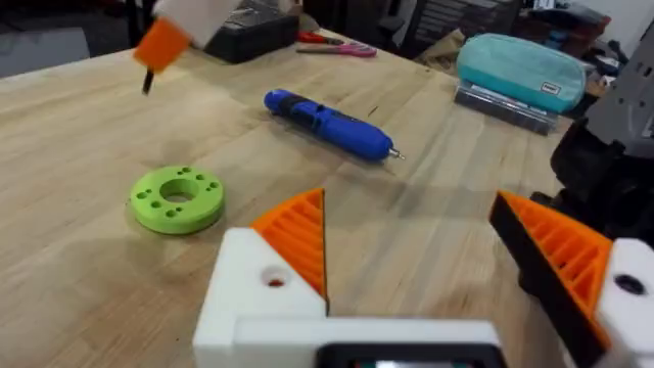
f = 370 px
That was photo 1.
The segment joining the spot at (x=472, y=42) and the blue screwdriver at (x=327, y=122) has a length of 42.6cm.
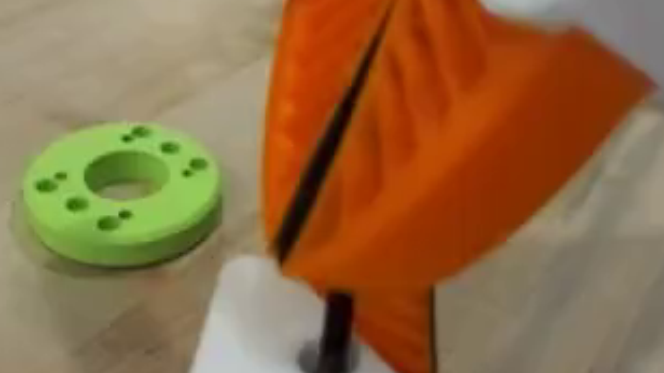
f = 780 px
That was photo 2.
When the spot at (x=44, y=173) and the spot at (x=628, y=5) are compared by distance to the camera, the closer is the spot at (x=628, y=5).
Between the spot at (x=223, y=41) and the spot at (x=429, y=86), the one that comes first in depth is the spot at (x=429, y=86).
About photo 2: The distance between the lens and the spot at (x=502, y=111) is 11.1cm.
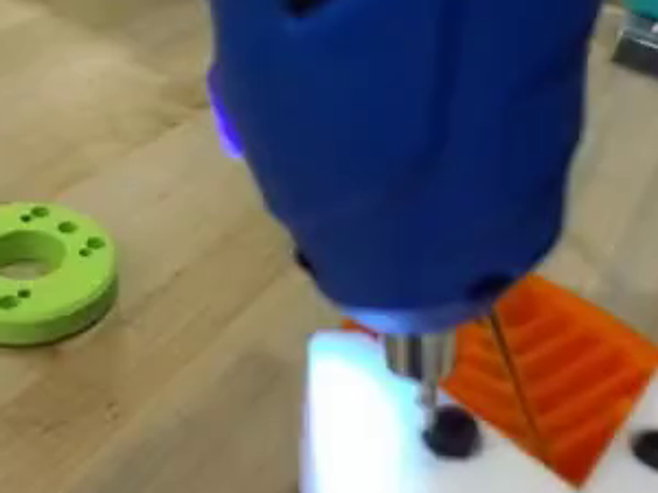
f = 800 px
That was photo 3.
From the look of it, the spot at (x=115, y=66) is 58.5cm from the camera.
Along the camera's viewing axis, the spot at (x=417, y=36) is 9.8cm out.
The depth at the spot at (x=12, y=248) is 39.5cm.
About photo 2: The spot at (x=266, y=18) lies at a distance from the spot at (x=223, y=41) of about 4.6cm.
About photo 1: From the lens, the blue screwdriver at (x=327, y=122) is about 51.7cm away.
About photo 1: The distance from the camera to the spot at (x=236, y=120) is 54.2cm.
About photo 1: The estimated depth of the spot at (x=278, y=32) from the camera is 77.2cm.
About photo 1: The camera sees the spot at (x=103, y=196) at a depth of 37.7cm.
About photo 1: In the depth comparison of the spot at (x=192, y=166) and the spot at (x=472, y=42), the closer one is the spot at (x=192, y=166).
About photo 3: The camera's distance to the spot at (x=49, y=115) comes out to 51.8cm.
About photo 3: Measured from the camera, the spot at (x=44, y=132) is 50.1cm away.
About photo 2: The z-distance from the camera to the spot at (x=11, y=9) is 53.3cm.
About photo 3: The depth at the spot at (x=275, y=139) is 11.4cm.
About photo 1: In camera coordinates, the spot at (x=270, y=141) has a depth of 51.6cm.
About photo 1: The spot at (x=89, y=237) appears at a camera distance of 33.5cm.
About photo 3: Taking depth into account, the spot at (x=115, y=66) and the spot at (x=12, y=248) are 23.3cm apart.
